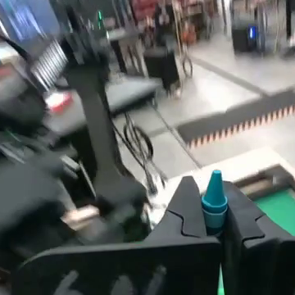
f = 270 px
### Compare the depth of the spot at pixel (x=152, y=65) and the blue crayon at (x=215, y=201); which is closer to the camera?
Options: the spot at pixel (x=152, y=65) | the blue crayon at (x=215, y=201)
the blue crayon at (x=215, y=201)

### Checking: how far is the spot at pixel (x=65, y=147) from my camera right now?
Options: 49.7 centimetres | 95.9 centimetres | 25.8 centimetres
95.9 centimetres

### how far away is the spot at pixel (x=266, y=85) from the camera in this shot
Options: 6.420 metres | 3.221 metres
3.221 metres

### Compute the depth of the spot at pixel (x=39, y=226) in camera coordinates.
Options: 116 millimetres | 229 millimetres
229 millimetres

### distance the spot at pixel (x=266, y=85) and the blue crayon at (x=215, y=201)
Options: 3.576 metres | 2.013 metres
3.576 metres

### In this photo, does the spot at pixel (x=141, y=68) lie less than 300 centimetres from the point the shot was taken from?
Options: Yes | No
No

